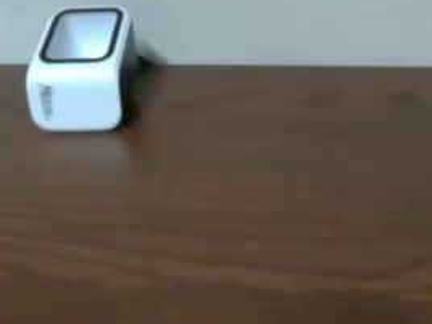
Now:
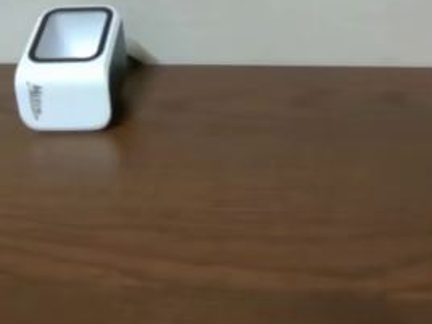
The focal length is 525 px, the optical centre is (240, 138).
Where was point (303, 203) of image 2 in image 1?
[314, 204]
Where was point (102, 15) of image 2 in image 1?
[112, 16]
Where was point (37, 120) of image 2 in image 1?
[48, 120]
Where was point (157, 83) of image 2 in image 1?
[166, 83]
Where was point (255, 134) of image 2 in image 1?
[265, 134]
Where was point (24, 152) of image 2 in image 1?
[36, 152]
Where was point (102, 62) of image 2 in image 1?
[112, 62]
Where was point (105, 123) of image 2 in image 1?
[116, 123]
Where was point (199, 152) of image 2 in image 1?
[209, 152]
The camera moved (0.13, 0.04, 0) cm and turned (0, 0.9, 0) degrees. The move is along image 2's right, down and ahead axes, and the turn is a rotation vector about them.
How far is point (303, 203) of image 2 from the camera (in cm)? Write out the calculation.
Match in image 1: (314, 204)
Lens distortion: small
Corrected for the turn = (314, 204) rotated by (0, -0.9, 0) degrees = (306, 204)
Disparity in x = 306 - 303 = 3 px, too small to triangulate
Depth by eye ~ 39.2 cm
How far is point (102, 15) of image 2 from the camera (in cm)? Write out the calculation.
Match in image 1: (112, 16)
Lens distortion: small
Corrected for the turn = (112, 16) rotated by (0, -0.9, 0) degrees = (103, 16)
Disparity in x = 103 - 102 = 1 px, too small to triangulate
Depth by eye ~ 51.2 cm
